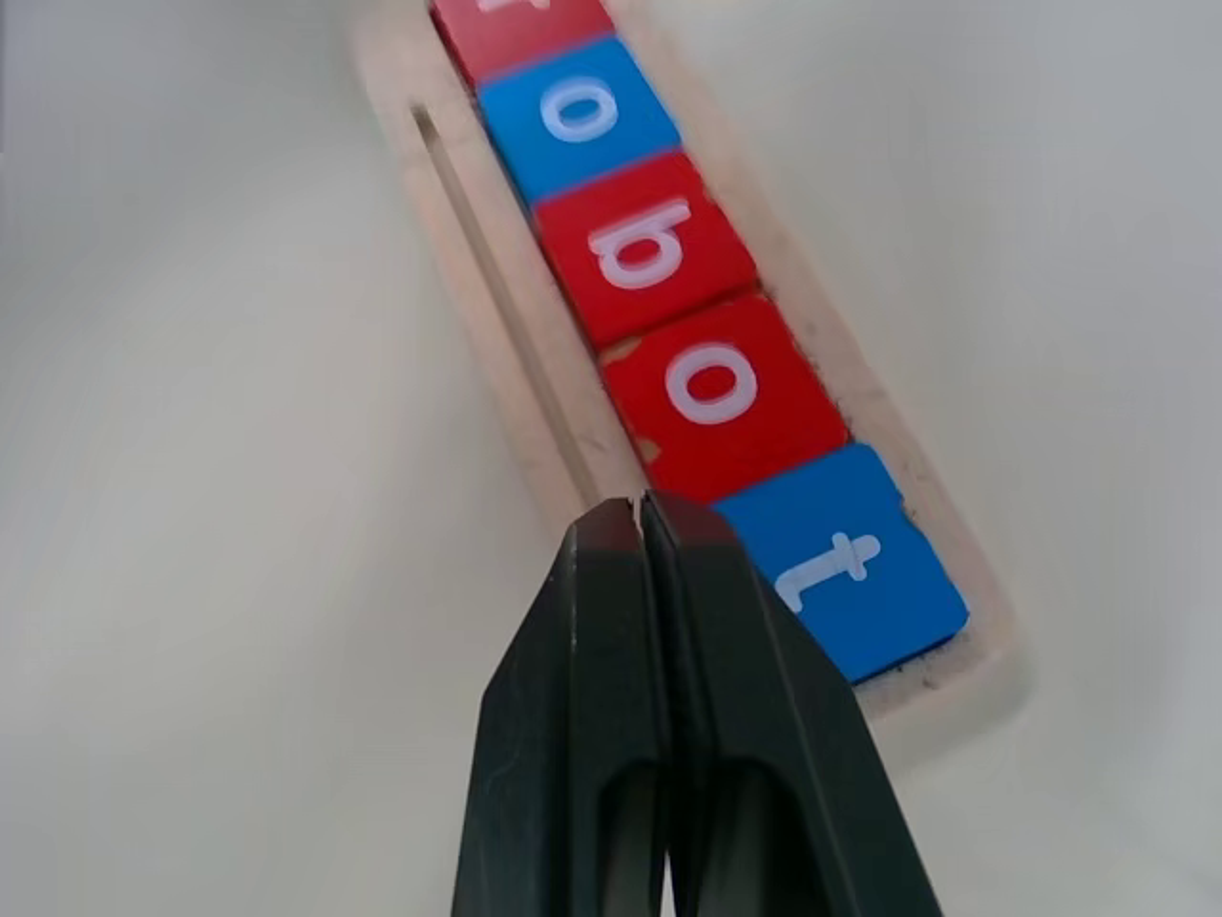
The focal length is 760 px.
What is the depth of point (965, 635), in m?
0.110
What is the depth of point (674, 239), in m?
0.124
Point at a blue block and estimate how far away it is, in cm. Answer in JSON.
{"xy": [825, 530], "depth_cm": 10.6}
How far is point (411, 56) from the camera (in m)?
0.146
